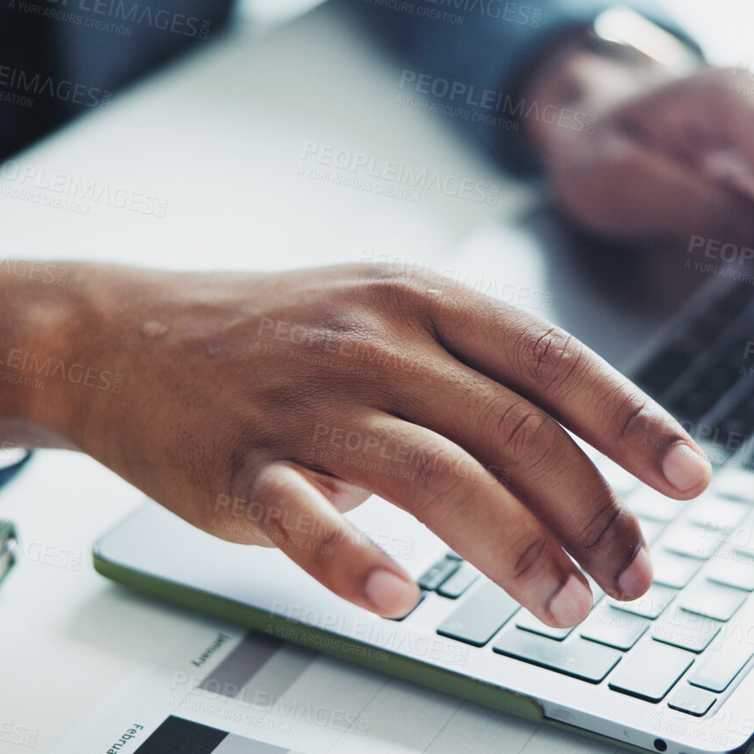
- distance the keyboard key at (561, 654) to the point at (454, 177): 31.5 centimetres.
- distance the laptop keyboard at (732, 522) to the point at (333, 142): 32.2 centimetres.
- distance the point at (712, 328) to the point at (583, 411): 13.8 centimetres.
